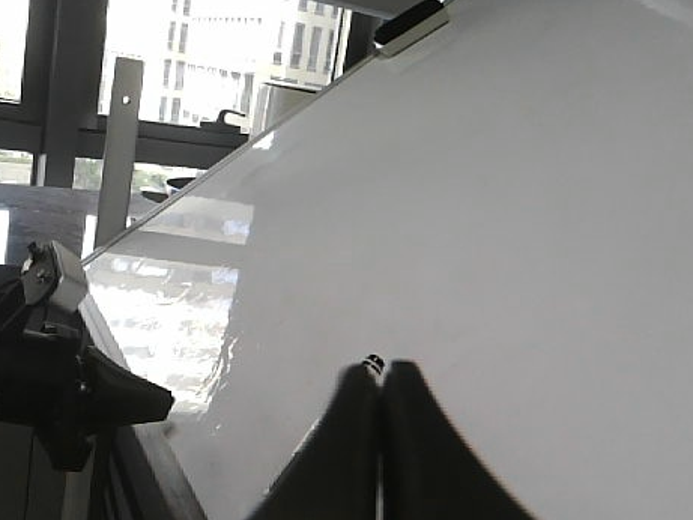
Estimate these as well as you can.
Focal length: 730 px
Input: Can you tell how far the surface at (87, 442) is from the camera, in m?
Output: About 0.518 m.
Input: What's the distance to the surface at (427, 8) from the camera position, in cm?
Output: About 106.6 cm.
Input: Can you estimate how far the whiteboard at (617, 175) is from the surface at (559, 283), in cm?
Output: About 11.7 cm.
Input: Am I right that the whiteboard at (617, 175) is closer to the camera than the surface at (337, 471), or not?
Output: No.
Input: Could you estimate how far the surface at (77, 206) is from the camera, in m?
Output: About 1.427 m.
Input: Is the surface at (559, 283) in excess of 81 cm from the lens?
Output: No.
